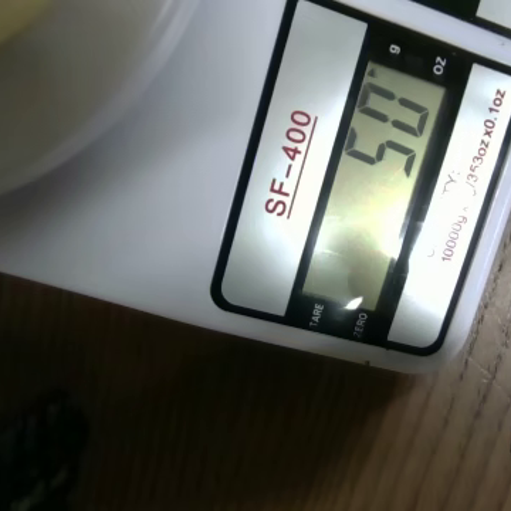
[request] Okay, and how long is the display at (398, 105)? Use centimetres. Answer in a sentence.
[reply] Measured along its longest side, the display at (398, 105) is about 5.2 centimeters.
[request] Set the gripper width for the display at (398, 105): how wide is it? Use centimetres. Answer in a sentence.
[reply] Width-wise, the display at (398, 105) comes in at 1.8 centimeters.
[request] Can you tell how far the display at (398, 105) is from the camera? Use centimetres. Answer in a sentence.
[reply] From the lens, the display at (398, 105) is about 10.0 centimeters away.
